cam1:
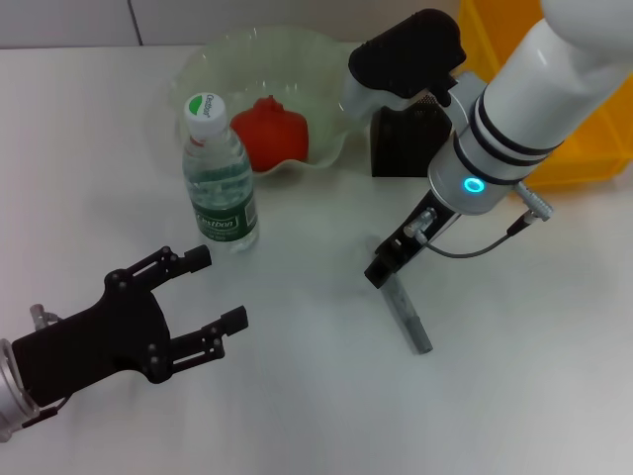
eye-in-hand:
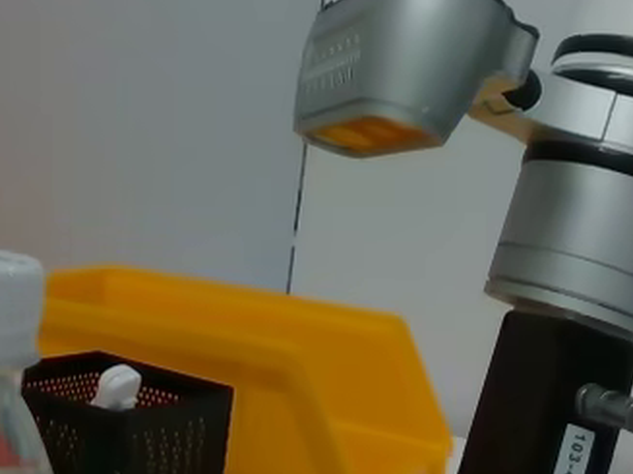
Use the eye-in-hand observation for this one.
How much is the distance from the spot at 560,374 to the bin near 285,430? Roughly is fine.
6 inches
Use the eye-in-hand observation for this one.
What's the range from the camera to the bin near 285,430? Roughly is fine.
20 inches
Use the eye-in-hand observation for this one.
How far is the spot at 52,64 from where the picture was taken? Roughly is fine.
27 inches
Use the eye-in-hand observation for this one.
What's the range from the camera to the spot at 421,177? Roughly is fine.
36 inches
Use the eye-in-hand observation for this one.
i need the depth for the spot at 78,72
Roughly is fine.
27 inches
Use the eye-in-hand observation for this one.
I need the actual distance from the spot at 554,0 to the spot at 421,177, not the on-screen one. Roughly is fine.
7 inches
